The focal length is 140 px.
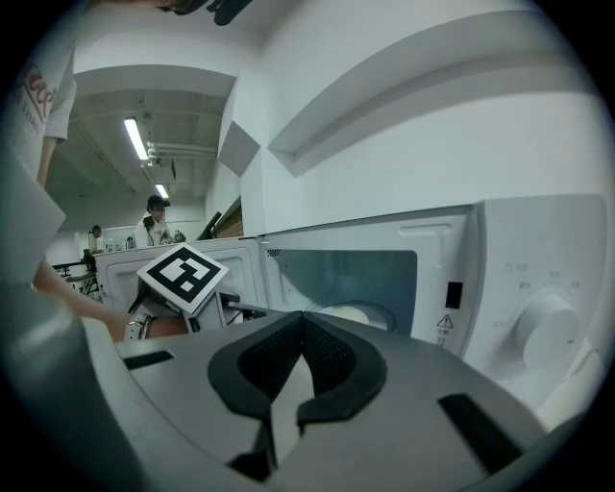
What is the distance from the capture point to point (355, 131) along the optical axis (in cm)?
45.7

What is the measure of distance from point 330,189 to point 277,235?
419 mm

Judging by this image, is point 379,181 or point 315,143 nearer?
point 379,181

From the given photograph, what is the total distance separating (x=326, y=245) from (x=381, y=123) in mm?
513

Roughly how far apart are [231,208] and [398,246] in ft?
5.956

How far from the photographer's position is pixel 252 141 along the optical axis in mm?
639

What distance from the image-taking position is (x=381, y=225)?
12.4 cm

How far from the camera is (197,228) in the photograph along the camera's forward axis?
4969 mm

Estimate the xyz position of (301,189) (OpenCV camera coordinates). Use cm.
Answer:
(-2.7, -28.2, 73.8)

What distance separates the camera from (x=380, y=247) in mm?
127

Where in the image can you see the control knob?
[543, 328]

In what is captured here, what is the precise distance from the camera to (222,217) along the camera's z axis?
2032mm

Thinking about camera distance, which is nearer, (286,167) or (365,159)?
(365,159)

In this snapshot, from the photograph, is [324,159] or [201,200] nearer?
[324,159]

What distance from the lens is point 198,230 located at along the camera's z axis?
196.06 inches

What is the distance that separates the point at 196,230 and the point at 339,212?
627.8cm

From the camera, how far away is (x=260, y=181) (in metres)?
0.666

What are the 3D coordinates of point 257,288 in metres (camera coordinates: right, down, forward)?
(-0.110, 0.102, 0.307)
